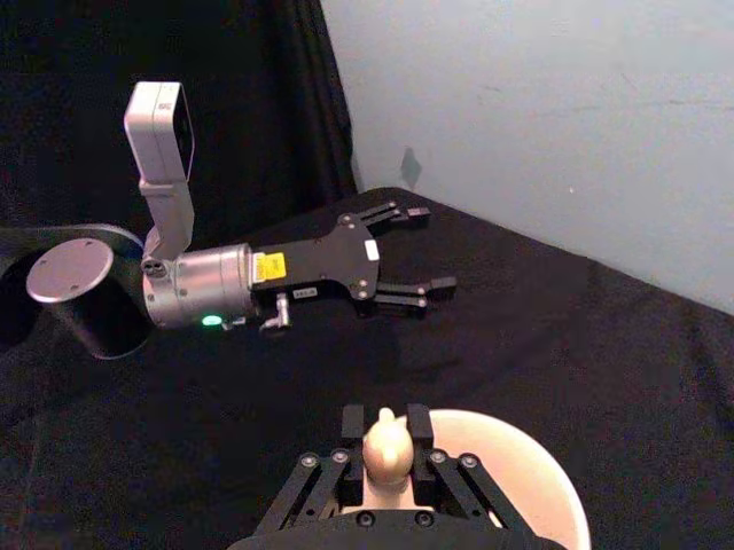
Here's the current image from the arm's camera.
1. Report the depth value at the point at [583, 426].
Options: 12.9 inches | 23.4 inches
12.9 inches
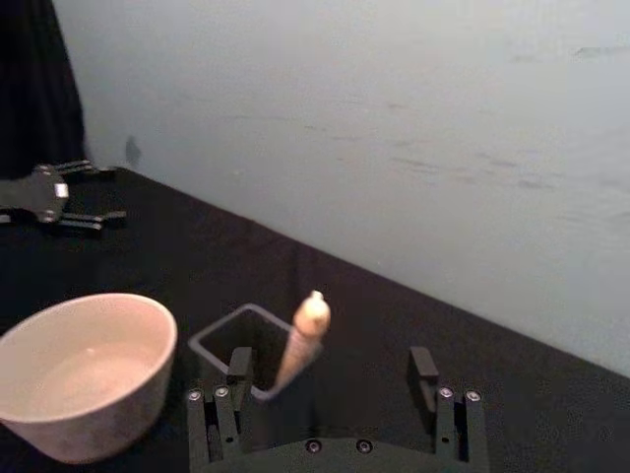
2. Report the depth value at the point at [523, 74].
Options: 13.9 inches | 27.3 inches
13.9 inches
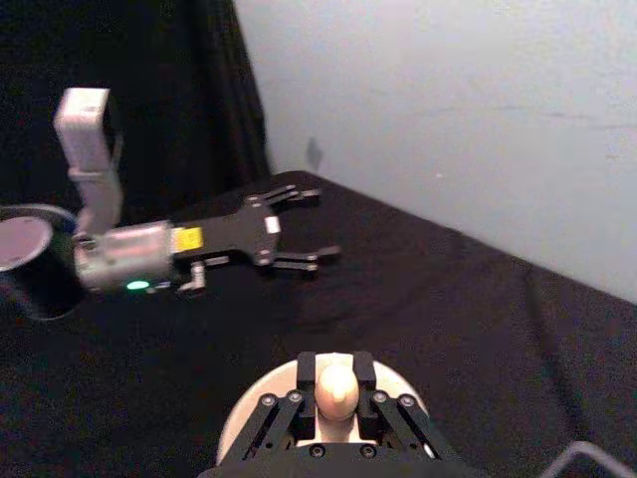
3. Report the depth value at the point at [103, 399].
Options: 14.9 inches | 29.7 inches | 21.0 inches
14.9 inches
